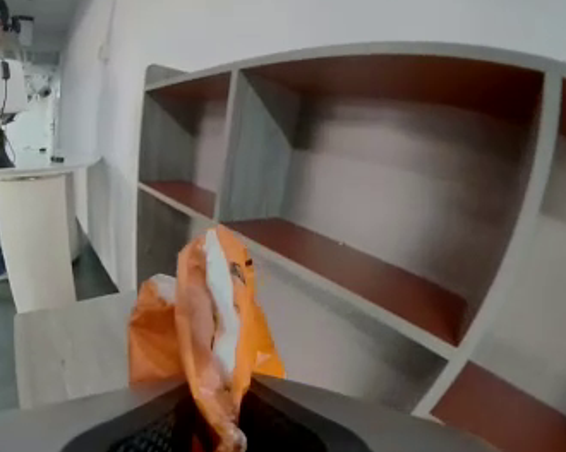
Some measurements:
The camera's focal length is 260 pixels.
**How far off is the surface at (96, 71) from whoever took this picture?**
Roughly 1.231m.

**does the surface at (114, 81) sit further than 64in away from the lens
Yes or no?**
No.

